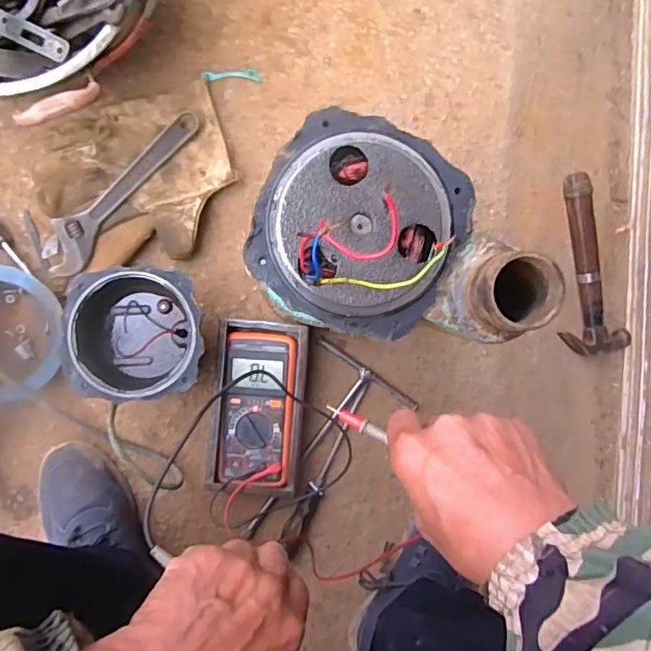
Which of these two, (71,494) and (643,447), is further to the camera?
(643,447)

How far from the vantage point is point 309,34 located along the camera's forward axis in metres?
0.683

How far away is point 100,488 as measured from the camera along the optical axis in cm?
63.4

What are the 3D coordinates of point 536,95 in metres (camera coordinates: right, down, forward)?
(0.279, -0.304, 0.734)

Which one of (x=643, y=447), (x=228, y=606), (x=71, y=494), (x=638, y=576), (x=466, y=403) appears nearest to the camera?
(x=638, y=576)

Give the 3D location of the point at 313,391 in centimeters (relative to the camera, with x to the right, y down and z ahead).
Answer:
(-1.6, 8.5, 69.3)

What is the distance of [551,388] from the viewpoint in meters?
0.769

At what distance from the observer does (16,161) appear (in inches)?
26.07

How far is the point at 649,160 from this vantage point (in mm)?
810

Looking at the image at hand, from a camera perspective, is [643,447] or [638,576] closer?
[638,576]

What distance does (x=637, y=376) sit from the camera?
809 mm

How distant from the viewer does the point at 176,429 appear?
68.5 centimetres

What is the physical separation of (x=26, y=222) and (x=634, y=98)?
857 mm

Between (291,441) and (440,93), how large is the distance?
0.476 m

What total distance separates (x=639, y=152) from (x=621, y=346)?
286 mm

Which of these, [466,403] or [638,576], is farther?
[466,403]

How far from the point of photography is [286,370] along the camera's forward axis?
649mm

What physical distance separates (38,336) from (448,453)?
558mm

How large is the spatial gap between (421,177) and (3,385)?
1.844 feet

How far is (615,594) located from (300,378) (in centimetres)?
43.8

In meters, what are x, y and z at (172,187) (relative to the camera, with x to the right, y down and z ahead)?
(-0.185, -0.166, 0.654)

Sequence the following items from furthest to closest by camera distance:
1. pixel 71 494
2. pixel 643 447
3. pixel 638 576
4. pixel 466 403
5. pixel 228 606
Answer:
1. pixel 643 447
2. pixel 466 403
3. pixel 71 494
4. pixel 228 606
5. pixel 638 576

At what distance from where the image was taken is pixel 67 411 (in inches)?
26.00
